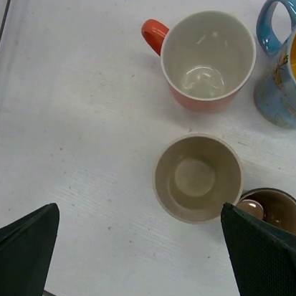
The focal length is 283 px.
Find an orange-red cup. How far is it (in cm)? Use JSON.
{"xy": [203, 62], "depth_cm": 33.5}
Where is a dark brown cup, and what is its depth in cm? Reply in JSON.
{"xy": [274, 211], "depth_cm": 28.8}
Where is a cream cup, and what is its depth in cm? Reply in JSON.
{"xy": [197, 178], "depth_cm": 34.1}
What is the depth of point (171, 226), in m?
0.35
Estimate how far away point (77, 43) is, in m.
0.37
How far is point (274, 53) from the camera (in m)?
0.30
